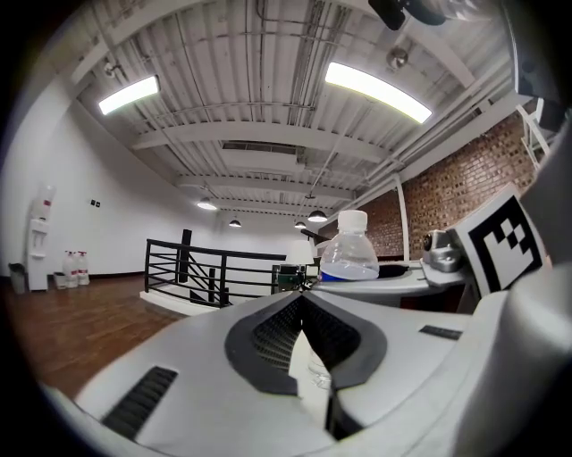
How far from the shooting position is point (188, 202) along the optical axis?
3494 mm

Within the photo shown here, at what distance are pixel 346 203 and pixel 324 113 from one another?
302.4 centimetres

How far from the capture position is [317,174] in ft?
9.351

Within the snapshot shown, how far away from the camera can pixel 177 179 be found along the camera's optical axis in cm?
295.7

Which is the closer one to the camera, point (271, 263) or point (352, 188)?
point (352, 188)

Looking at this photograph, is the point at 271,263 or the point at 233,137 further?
the point at 271,263

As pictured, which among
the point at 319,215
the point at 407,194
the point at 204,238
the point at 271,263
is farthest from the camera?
the point at 271,263

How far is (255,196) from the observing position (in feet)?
14.342

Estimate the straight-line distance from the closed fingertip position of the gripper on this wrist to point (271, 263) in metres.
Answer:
5.180

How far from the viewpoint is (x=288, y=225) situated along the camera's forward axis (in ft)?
16.557

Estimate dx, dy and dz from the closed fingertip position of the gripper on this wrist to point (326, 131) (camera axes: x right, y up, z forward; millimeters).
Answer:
(519, 1539, 1727)

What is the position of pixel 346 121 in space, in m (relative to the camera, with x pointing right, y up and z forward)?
(0.794, 1.558, 1.642)

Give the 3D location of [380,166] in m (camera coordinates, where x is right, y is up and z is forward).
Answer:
(1.533, 1.048, 2.021)

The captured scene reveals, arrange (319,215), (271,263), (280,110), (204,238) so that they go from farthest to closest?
1. (271,263)
2. (204,238)
3. (319,215)
4. (280,110)

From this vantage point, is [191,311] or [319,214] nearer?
[191,311]

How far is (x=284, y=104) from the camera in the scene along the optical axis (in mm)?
1421

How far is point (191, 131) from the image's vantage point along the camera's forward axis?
1.573m

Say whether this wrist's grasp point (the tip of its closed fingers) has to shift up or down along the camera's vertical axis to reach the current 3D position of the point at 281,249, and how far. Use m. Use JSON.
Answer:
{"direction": "down", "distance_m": 0.807}

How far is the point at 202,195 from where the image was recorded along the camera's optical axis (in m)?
4.116

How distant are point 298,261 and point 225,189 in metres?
3.887

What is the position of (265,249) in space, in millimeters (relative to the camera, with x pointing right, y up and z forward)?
(-978, -857, 4761)

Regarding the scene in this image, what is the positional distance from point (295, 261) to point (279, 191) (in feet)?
9.303

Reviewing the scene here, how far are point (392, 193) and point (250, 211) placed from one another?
14.560 ft

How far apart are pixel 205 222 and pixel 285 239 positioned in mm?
2932

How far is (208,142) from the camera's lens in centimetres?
204.8

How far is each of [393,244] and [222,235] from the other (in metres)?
5.016

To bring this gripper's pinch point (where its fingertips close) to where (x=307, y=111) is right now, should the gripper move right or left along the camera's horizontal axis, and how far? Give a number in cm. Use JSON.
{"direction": "right", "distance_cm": 19.8}
